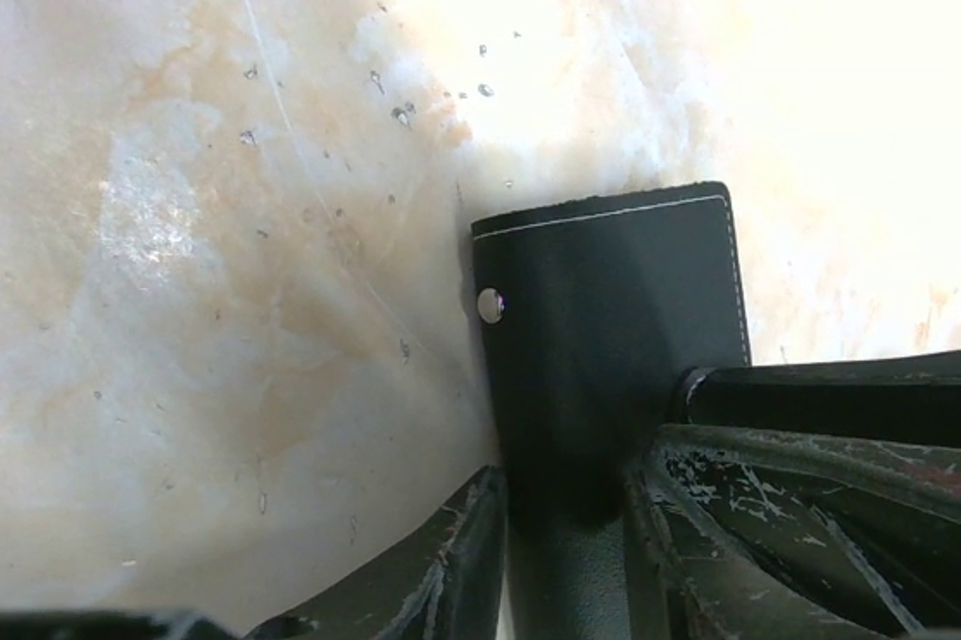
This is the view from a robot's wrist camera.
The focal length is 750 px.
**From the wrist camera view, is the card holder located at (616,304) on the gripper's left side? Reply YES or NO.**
NO

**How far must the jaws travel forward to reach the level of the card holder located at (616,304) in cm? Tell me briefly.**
3.0 centimeters.

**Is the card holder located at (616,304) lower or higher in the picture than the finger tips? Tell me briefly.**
The card holder located at (616,304) is higher in the picture.

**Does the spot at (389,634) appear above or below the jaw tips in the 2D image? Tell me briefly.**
The spot at (389,634) appears below the jaw tips in the 2D image.

